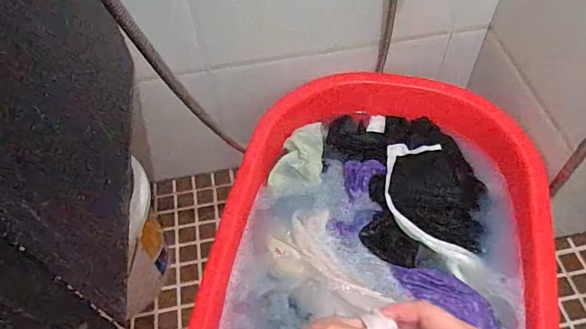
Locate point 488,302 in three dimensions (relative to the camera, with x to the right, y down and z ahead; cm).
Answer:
(27.9, 19.6, 63.8)

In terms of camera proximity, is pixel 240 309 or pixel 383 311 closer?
pixel 383 311

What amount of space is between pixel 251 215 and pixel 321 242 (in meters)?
0.124

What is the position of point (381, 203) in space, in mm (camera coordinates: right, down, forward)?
(143, 63, 728)

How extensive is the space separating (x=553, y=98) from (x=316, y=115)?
393mm

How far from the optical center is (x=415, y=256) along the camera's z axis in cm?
67.7

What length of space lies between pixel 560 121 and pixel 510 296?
273mm

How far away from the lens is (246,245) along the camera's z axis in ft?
2.309

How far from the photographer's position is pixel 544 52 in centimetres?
69.5

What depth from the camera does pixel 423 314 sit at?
0.337 meters

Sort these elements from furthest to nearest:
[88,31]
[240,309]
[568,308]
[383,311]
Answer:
[568,308] → [240,309] → [88,31] → [383,311]

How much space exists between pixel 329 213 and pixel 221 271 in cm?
19.5

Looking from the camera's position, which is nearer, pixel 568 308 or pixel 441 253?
pixel 441 253

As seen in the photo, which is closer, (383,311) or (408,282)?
(383,311)

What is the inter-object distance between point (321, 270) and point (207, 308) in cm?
17.6

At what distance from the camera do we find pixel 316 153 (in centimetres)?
79.3

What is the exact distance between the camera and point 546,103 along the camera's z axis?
70.4 centimetres

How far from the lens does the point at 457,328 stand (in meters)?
0.322

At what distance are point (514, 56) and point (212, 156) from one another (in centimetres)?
62.5

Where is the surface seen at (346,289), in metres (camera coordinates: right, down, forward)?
(0.079, 0.185, 0.662)

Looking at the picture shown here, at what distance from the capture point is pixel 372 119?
0.839 m

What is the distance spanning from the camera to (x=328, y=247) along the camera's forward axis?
705 millimetres

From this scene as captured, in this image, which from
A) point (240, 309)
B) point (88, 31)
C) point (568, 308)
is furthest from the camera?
point (568, 308)
